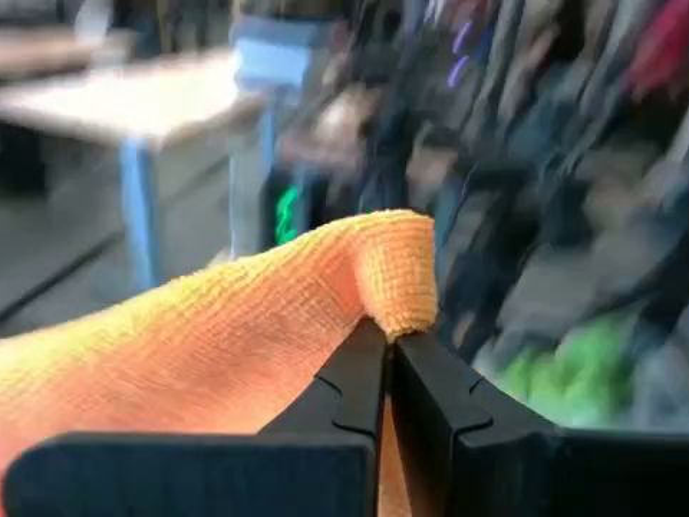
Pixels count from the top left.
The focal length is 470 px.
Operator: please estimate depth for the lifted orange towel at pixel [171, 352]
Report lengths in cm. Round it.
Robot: 13 cm
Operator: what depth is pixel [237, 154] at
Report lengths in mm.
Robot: 1978 mm
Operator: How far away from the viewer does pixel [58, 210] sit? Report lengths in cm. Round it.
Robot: 292 cm
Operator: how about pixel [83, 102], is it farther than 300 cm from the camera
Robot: No
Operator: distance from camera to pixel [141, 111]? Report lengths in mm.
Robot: 1306 mm
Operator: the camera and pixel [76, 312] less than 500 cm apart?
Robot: Yes
